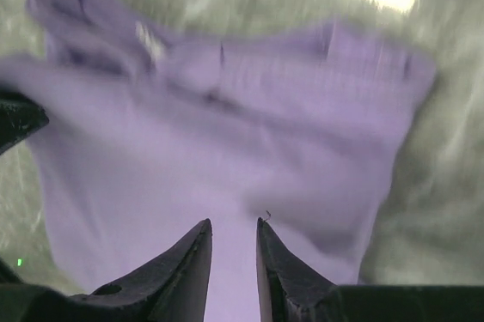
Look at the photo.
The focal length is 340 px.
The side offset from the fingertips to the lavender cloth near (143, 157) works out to 2.3 inches left.
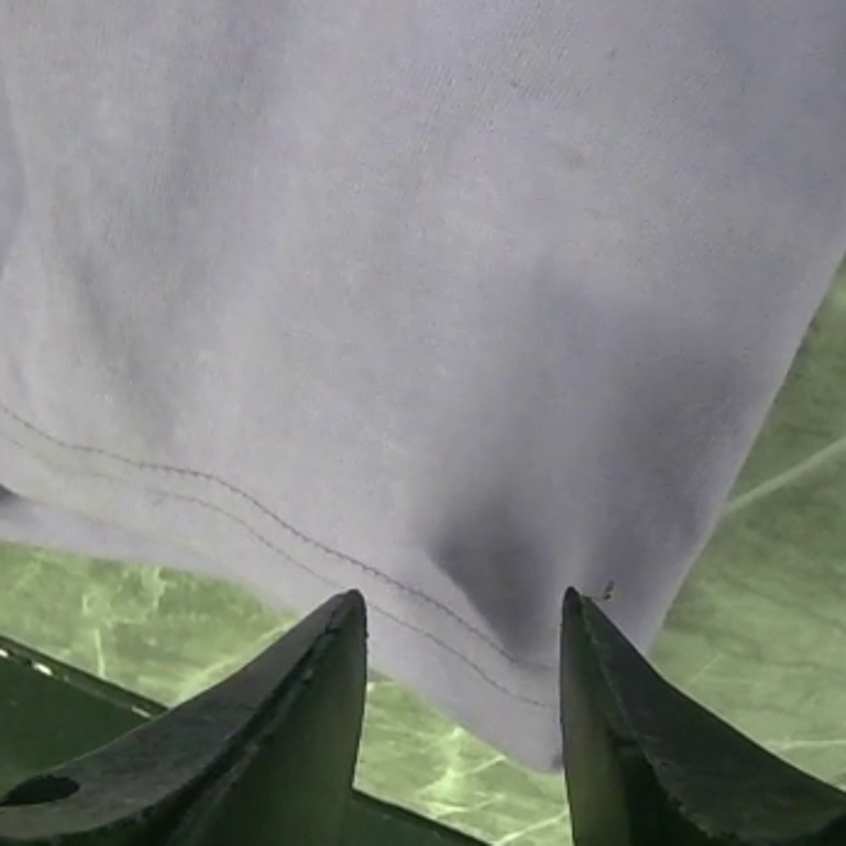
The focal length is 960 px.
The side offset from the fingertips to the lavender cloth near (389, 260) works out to 0.5 inches left.
